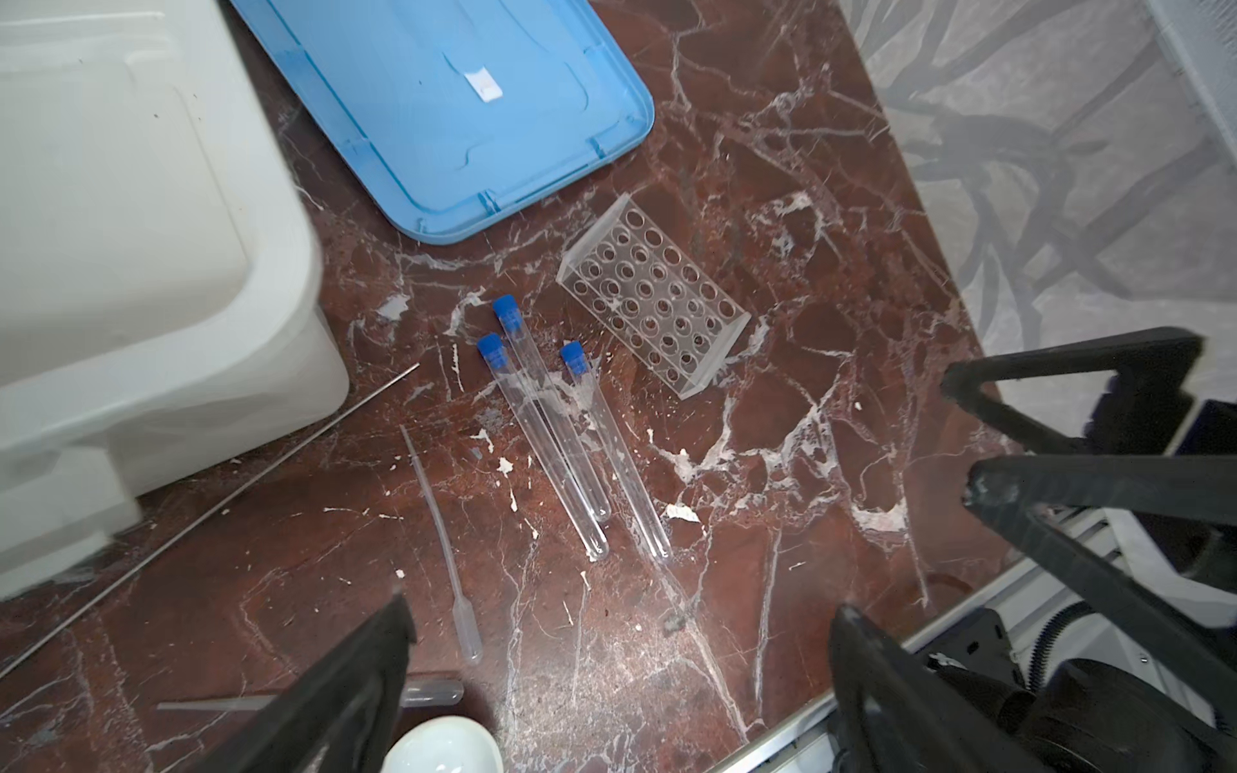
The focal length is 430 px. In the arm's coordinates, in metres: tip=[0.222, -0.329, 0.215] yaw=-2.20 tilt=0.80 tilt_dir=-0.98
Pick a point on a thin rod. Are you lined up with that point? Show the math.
Thin rod: at (198, 521)
Going straight down, the gripper lands at: (506, 559)
Error right in the picture ≈ -0.163 m
Error up in the picture ≈ 0.024 m
Picture right, in the arm's axes = (cos(yaw), sin(yaw)) = (cos(-2.20), sin(-2.20)) = (-0.589, -0.808)
Picture up, in the arm's axes = (-sin(yaw), cos(yaw)) = (0.808, -0.589)
Move = error right · picture right + error up · picture up = -0.163 · (-0.589, -0.808) + 0.024 · (0.808, -0.589) = (0.115, 0.118) m
Goal = tip + move = (0.222, -0.329) + (0.115, 0.118) = (0.337, -0.211) m
Length of the move = √(0.115² + 0.118²) = 0.165 m
Lined up (within 0.02 m)? 0.165 ≥ 0.02, so no
